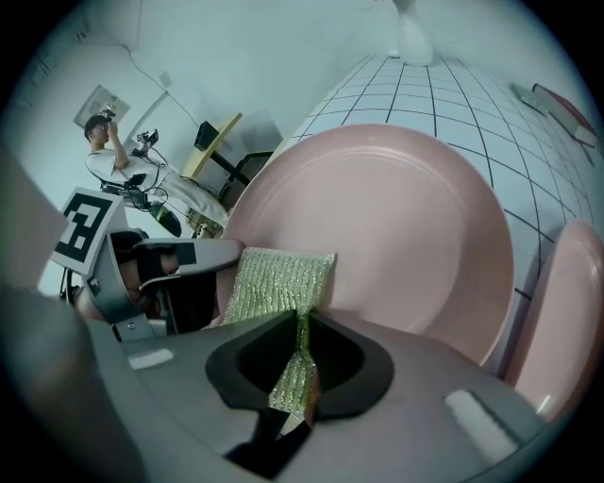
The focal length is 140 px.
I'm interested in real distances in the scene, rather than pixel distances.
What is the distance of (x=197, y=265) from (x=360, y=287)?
133 millimetres

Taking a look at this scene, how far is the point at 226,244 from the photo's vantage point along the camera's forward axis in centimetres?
12.5

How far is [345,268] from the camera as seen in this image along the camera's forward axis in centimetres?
11.5

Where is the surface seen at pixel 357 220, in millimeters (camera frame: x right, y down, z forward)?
(49, -20, 123)

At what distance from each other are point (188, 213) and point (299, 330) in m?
2.104

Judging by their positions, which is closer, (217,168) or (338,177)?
(338,177)

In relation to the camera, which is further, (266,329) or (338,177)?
(338,177)

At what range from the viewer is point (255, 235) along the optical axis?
0.538ft

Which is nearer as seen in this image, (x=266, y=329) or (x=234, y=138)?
(x=266, y=329)

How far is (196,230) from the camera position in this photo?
158.9 cm

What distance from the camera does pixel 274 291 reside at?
0.401ft

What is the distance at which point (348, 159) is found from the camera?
139 millimetres

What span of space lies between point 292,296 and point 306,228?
0.067 metres

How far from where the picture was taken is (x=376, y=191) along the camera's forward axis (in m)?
0.121

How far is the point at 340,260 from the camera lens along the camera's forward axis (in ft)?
0.391

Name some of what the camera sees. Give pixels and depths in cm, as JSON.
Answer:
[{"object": "glittery green cloth", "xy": [282, 280], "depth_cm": 12.3}]

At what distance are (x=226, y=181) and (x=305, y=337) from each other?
2.183 m

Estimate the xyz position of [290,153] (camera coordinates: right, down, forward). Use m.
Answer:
(-0.015, -0.105, 0.151)
